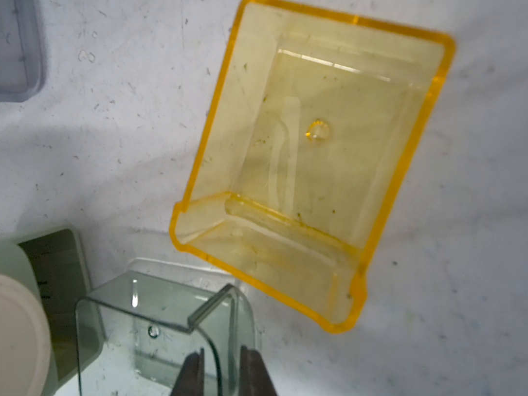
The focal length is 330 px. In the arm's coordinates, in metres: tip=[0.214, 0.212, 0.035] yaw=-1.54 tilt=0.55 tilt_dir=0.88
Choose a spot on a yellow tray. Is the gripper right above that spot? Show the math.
Yellow tray: at (331, 82)
Where the gripper would land: (248, 333)
Gap right in the image ≈ 0.023 m
Gap up in the image ≈ 0.078 m
Image right, in the arm's axes = (cos(yaw), sin(yaw)) = (cos(-1.54), sin(-1.54)) = (0.031, -1.000)
Image up, in the arm's axes = (-sin(yaw), cos(yaw)) = (1.000, 0.031)
Move = gap right × image right + gap up × image up = 0.023 × (0.031, -1.000) + 0.078 × (1.000, 0.031) = (0.079, -0.021) m
Goal = tip + move = (0.214, 0.212) + (0.079, -0.021) = (0.293, 0.191) m
Length of the move = √(0.079² + (-0.021)²) = 0.082 m
Lined up (within 0.02 m)? 0.082 ≥ 0.02, so no
